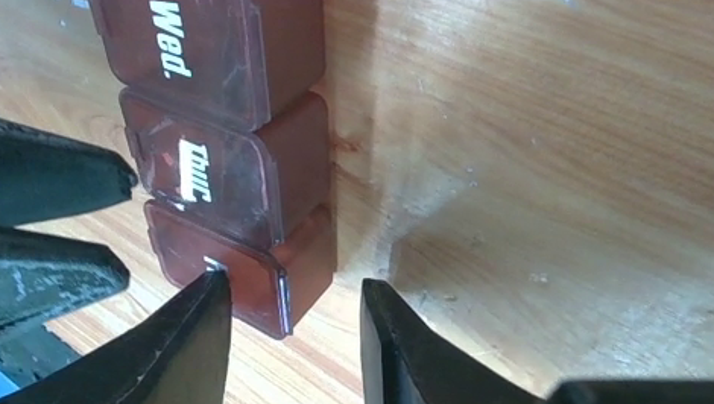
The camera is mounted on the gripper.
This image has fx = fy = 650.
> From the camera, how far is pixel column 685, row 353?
Somewhere near 11.7 cm.
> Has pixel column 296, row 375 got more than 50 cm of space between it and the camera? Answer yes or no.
no
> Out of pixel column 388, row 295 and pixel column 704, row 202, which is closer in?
Pretty sure it's pixel column 704, row 202.
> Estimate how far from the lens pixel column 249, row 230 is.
Approximately 12.9 cm.
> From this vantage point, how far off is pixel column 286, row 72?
Maybe 11.0 cm.
